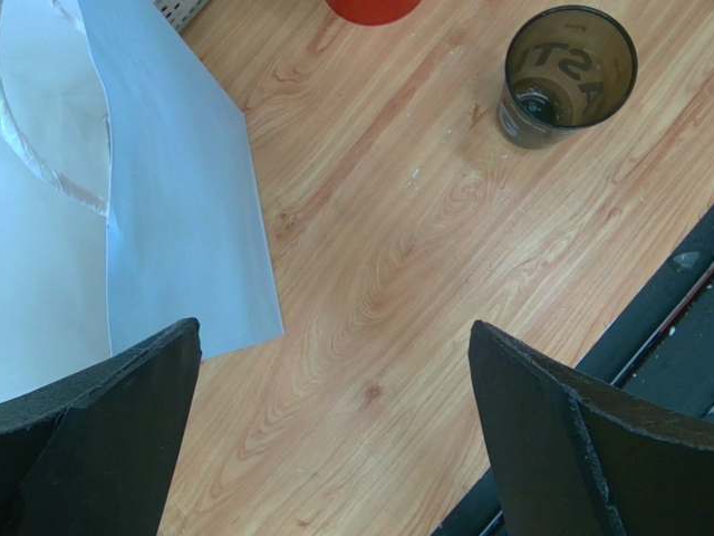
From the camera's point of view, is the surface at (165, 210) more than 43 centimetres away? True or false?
False.
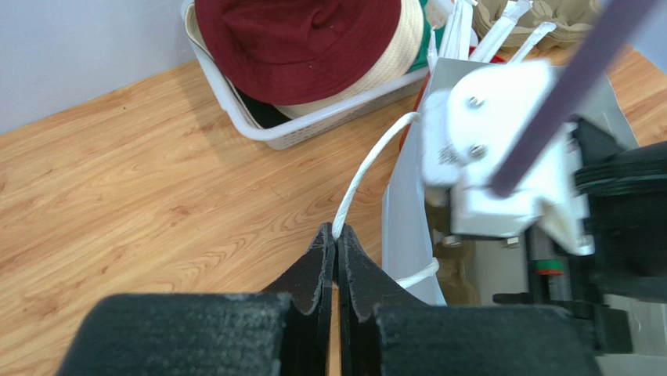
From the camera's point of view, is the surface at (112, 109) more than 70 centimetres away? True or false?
False.
